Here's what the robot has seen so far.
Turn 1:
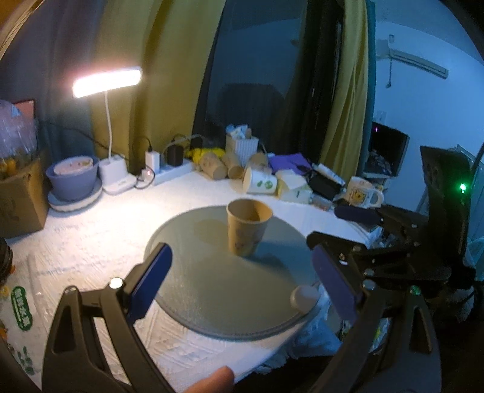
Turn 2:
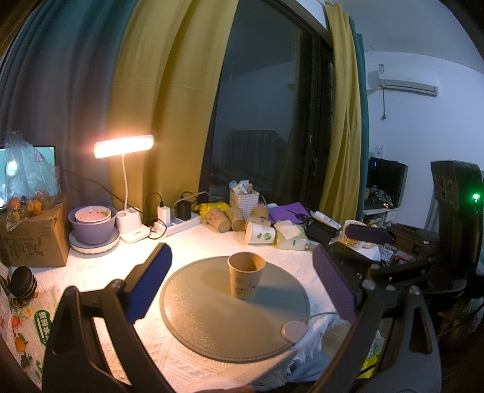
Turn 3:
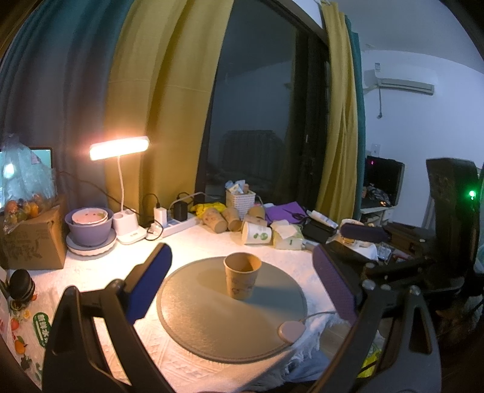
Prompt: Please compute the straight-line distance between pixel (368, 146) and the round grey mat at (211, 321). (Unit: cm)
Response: Around 224.1 cm

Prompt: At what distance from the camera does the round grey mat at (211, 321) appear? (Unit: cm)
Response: Around 27.8 cm

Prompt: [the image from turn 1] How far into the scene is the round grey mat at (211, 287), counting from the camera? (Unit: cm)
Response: Around 24.6 cm

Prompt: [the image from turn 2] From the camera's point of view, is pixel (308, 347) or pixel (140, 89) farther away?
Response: Pixel (140, 89)

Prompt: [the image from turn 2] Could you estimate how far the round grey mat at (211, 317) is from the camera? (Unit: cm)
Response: Around 28.3 cm

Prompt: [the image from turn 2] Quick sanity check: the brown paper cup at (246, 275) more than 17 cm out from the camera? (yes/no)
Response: Yes

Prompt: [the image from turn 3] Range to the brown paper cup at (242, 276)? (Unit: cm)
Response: Around 31.3 cm

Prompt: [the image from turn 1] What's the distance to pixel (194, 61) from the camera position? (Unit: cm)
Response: Around 44.5 cm

